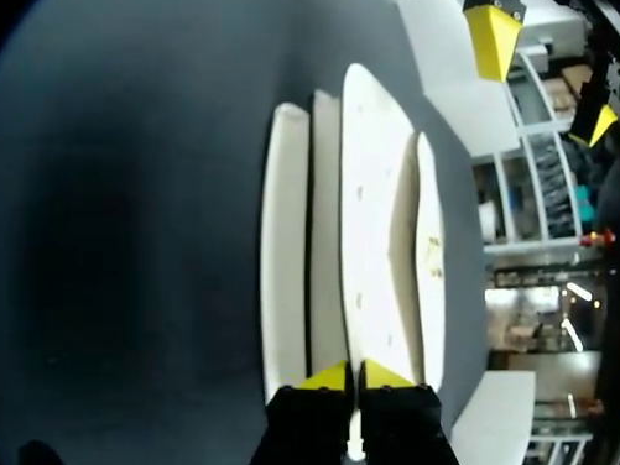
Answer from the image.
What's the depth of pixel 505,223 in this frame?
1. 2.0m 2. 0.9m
1
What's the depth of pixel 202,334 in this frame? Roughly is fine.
0.1m
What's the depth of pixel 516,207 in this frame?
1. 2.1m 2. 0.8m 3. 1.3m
1
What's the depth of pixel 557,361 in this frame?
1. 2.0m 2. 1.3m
1
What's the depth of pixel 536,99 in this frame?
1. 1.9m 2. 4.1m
1
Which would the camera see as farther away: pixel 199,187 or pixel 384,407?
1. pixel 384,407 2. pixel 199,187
2
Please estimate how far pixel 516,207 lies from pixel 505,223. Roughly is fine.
0.3m
